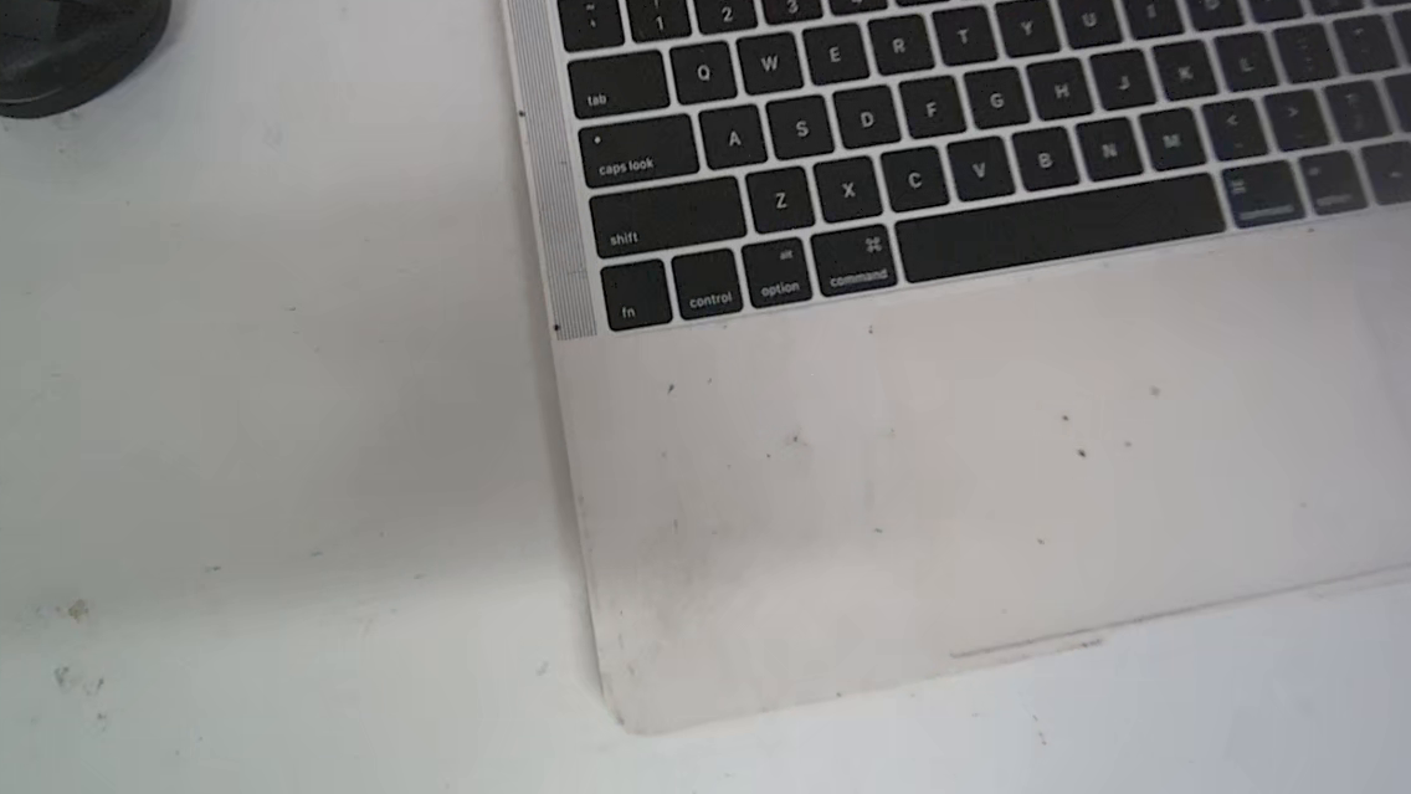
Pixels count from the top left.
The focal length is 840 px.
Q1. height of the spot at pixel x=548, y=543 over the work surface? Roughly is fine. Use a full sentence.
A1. Measured up from the work surface, the spot at pixel x=548, y=543 is at 0 cm.

